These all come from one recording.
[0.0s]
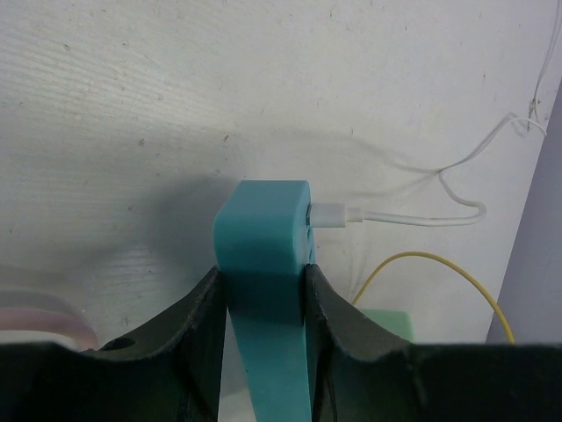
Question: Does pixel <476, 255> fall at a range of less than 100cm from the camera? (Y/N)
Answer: Y

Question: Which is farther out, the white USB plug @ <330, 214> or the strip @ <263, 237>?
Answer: white USB plug

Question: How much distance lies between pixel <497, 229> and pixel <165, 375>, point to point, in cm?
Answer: 52.6

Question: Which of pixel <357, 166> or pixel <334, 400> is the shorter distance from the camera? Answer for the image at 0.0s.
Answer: pixel <334, 400>

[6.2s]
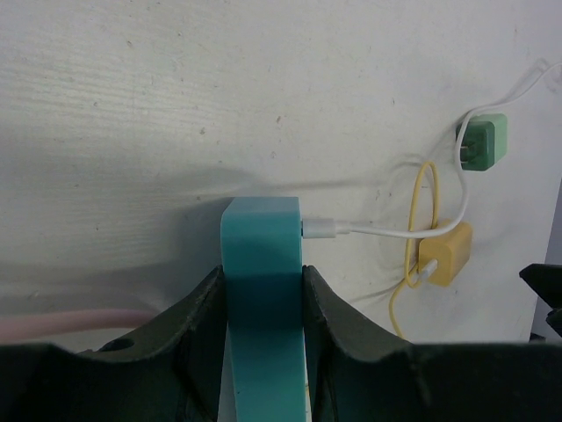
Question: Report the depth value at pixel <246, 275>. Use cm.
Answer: 13.1

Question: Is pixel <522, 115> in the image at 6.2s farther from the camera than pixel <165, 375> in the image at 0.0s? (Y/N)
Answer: Y

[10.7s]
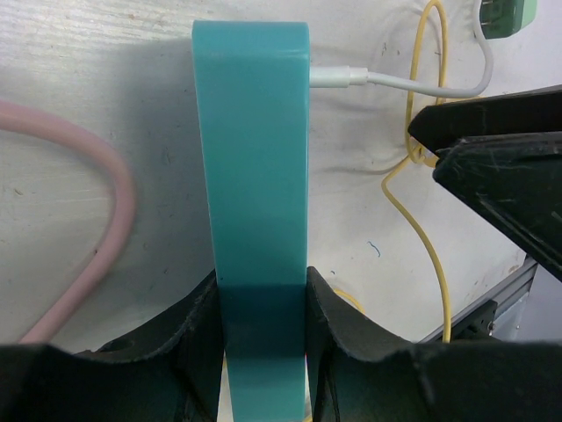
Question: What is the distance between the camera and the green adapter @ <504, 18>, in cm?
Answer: 24.5

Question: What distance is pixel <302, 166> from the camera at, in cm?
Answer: 10.1

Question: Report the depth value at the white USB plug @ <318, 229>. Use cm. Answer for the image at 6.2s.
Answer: 16.2

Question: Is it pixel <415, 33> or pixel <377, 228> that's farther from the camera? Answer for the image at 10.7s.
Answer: pixel <377, 228>

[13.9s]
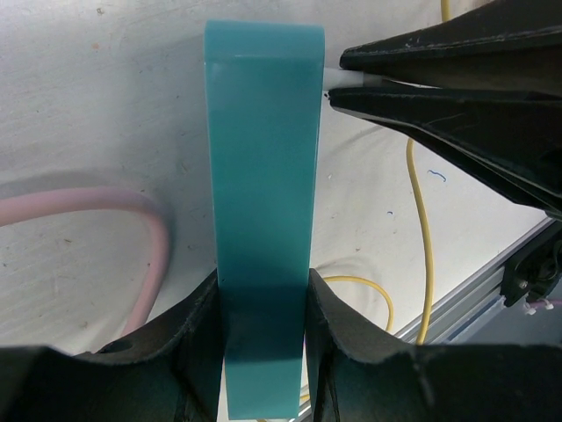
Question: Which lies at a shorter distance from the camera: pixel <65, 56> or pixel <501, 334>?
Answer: pixel <65, 56>

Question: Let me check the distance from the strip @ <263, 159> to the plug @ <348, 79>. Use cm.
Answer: 4.5

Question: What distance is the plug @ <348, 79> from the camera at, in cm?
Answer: 11.5

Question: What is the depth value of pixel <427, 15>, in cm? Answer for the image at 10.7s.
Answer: 21.8

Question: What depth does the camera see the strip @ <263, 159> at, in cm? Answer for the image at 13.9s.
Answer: 9.7

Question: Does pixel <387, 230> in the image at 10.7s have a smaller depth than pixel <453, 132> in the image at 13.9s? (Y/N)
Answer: N

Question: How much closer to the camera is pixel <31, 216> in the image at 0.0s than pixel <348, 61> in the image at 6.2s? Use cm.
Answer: 7.1

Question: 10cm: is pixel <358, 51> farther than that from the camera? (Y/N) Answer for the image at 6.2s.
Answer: Y

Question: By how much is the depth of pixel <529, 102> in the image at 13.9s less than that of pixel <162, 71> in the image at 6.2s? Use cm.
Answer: 7.2

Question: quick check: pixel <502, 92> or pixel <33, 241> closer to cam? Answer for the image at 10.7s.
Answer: pixel <33, 241>

